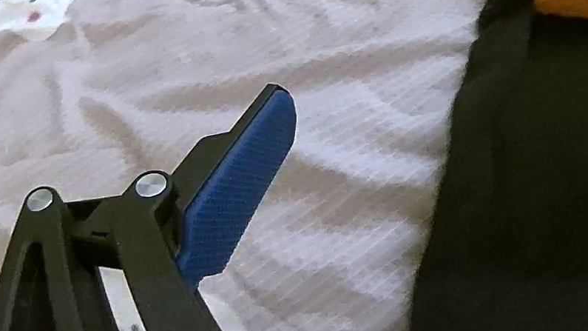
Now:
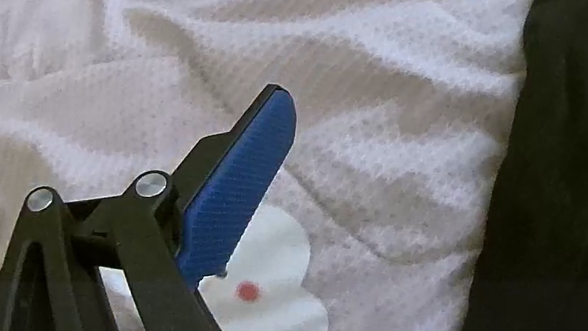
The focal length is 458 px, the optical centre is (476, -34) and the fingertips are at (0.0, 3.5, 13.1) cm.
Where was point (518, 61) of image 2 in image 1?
[445, 144]
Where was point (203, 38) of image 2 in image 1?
[144, 131]
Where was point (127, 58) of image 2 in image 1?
[81, 149]
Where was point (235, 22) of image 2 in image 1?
[174, 113]
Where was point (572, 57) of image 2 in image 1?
[500, 137]
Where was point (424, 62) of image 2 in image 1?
[344, 153]
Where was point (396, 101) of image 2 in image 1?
[316, 194]
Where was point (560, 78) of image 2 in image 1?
[482, 164]
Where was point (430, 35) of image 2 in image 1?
[353, 122]
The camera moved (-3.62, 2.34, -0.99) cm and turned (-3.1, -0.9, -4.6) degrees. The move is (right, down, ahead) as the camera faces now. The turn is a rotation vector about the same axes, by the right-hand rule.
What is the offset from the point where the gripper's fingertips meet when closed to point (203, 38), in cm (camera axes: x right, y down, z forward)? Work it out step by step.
In image 1: (144, 131)
Lens distortion: too large to triangulate
Estimated depth ≈ 17.6 cm
Right of the camera ≈ -12.2 cm
Down from the camera ≈ 3.2 cm
From the fingertips = (right, down, depth) - fingertips = (-12.2, 3.2, 17.6) - (0.0, 3.5, 13.1) = (-12.2, -0.3, 4.5) cm
Between the fingers? no
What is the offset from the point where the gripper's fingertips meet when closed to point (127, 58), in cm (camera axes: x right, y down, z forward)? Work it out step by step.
In image 1: (81, 149)
Lens distortion: too large to triangulate
Estimated depth ≈ 16.7 cm
Right of the camera ≈ -16.6 cm
Down from the camera ≈ 4.4 cm
From the fingertips = (right, down, depth) - fingertips = (-16.6, 4.4, 16.7) - (0.0, 3.5, 13.1) = (-16.6, 0.9, 3.6) cm
Between the fingers? no
